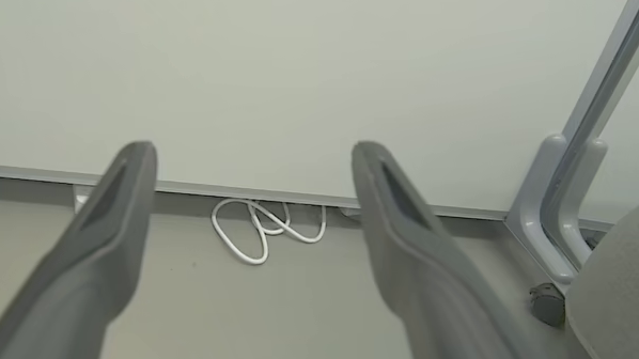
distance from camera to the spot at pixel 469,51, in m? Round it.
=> 0.78 m
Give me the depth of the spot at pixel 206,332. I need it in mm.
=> 708 mm
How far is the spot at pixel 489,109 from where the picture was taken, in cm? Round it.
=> 85 cm
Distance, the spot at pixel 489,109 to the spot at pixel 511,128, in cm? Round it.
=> 6 cm
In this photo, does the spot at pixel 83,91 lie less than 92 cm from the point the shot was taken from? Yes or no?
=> yes
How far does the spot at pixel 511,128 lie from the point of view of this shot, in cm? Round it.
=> 88 cm
